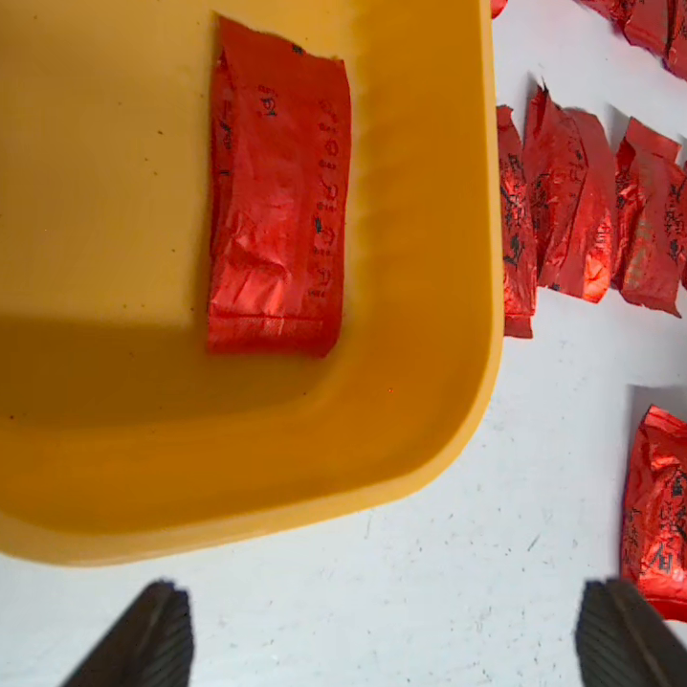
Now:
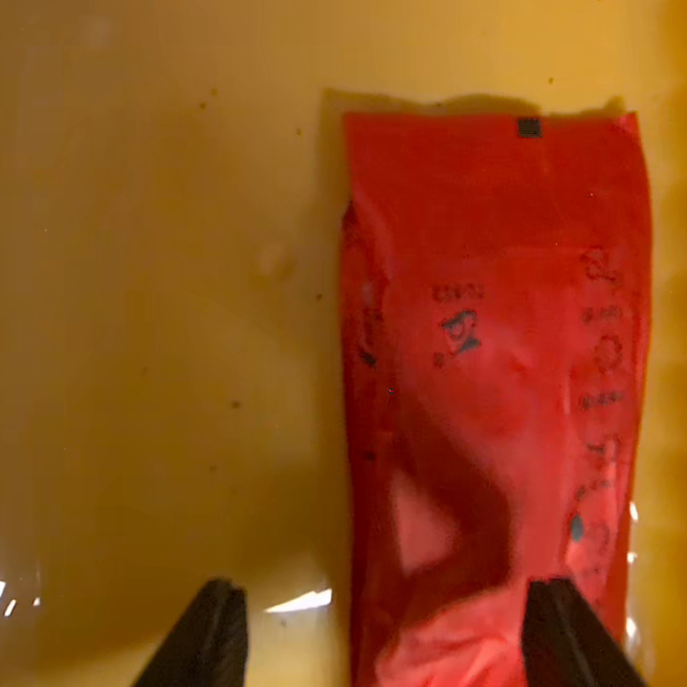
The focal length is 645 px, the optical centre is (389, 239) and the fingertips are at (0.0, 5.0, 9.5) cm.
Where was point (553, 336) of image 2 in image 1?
[308, 128]
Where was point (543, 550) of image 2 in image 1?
[304, 227]
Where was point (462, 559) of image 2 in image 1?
[266, 219]
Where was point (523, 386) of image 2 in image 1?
[295, 142]
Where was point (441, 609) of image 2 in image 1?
[255, 243]
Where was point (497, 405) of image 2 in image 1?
[284, 145]
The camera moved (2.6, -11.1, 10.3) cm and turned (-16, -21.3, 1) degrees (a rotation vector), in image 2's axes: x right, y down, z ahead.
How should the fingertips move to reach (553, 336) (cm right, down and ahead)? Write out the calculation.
Same point in image 1: (308, 128)
Lens distortion: small
Corrected for the turn = (308, 128) rotated by (16, 21.3, -1) degrees = (553, -80)
Disparity in y = -80 − 336 = -416 px
Pixels from centre = -80 − 239 = -319 px
Depth = (focal length × move down − pixels from centre × move ahead) / disparity = (645 × (-11.1) − (-319) × 10.3) / (-416) = (-7159.5 − (-3285.7)) / (-416) = -3873.8 / (-416) = 9.3 cm
Right of the camera = (x − centre x) × depth / focal length = (553 − 389) × 9.3 / 645 = 2.4 cm
Down from the camera = (y − centre y) × depth / focal length = (336 − 239) × 9.3 / 645 = 1.4 cm
Offset = (right, down, depth) − fingertips = (2.4, 1.4, 9.3) − (0.0, 5.0, 9.5) = (2.4, -3.6, -0.2) cm
Between the fingers? no
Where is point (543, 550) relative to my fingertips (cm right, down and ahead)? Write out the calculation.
Same point in image 1: (304, 227)
Lens distortion: small
Corrected for the turn = (304, 227) rotated by (16, 21.3, -1) degrees = (549, 36)
Disparity in y = 36 − 550 = -514 px
Pixels from centre = 36 − 239 = -203 px
Depth = (focal length × move down − pixels from centre × move ahead) / disparity = (645 × (-11.1) − (-203) × 10.3) / (-514) = (-7159.5 − (-2090.9)) / (-514) = -5068.6 / (-514) = 9.9 cm
Right of the camera ≈ 2.4 cm
Down from the camera ≈ 4.5 cm
Offset = (right, down, depth) − fingertips = (2.4, 4.5, 9.9) − (0.0, 5.0, 9.5) = (2.4, -0.5, 0.4) cm
Between the fingers? maybe
